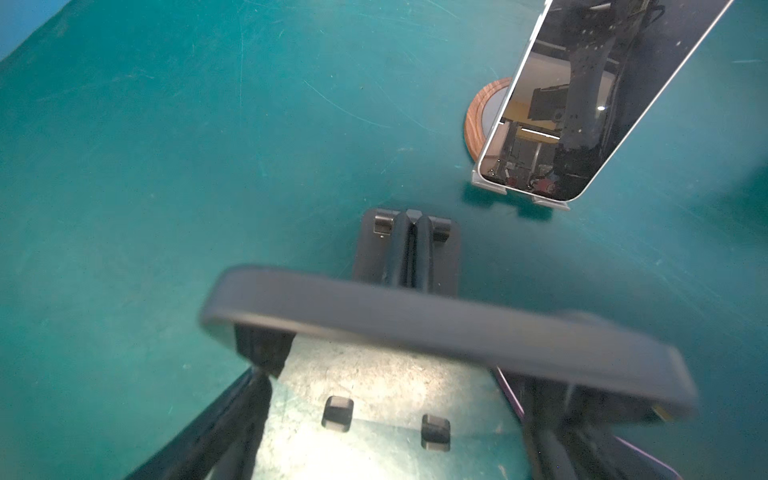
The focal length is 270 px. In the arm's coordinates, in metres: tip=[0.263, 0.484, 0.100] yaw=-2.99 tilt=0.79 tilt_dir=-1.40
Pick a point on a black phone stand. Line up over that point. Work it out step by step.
Black phone stand: at (409, 249)
Going straight down, the gripper lands at: (386, 359)
Error right in the image ≈ 0.012 m
Error up in the image ≈ 0.055 m
Image right, in the arm's axes = (cos(yaw), sin(yaw)) = (cos(-2.99), sin(-2.99)) = (-0.989, -0.151)
Image up, in the arm's axes = (-sin(yaw), cos(yaw)) = (0.151, -0.989)
Move = error right * image right + error up * image up = 0.012 * (-0.989, -0.151) + 0.055 * (0.151, -0.989) = (-0.004, -0.056) m
Goal = tip + move = (0.263, 0.484) + (-0.004, -0.056) = (0.259, 0.428) m
Length of the move = sqrt((-0.004)^2 + (-0.056)^2) = 0.056 m
Lined up before moving (within 0.02 m)? 0.056 >= 0.02, so no
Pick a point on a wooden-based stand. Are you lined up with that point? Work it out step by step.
Wooden-based stand: at (478, 120)
Going straight down, the gripper lands at: (386, 359)
Error right in the image ≈ 0.066 m
Error up in the image ≈ 0.151 m
Image right, in the arm's axes = (cos(yaw), sin(yaw)) = (cos(-2.99), sin(-2.99)) = (-0.989, -0.151)
Image up, in the arm's axes = (-sin(yaw), cos(yaw)) = (0.151, -0.989)
Move = error right * image right + error up * image up = 0.066 * (-0.989, -0.151) + 0.151 * (0.151, -0.989) = (-0.042, -0.159) m
Goal = tip + move = (0.263, 0.484) + (-0.042, -0.159) = (0.221, 0.325) m
Length of the move = sqrt((-0.042)^2 + (-0.159)^2) = 0.164 m
Lined up (within 0.02 m)? 0.164 >= 0.02, so no
